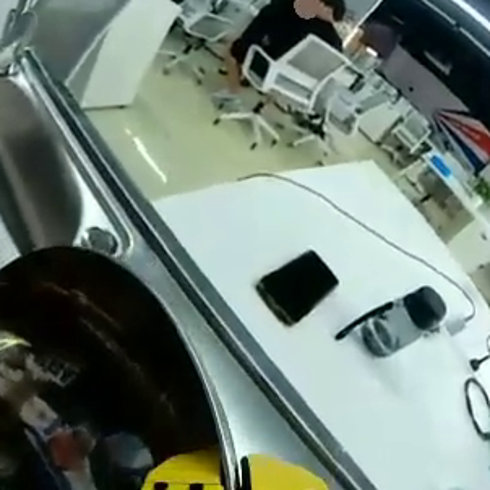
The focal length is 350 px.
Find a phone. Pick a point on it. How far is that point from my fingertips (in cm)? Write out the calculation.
Where the fingertips would meet: pixel (274, 424), depth ~ 12.8 cm
Phone: pixel (291, 289), depth ~ 47.8 cm
Forward = object depth - fingertip depth = 47.8 - 12.8 = 35.0 cm
Right of the fingertips ~ 5.2 cm
Down from the fingertips ~ -4.7 cm
Total distance = sqrt(forward**2 + right**2 + down**2) = sqrt(35.0**2 + 5.2**2 + (-4.7)**2) = 35.7 cm
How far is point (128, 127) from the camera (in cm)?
182.9
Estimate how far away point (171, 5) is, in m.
1.36
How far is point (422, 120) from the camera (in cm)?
395.5
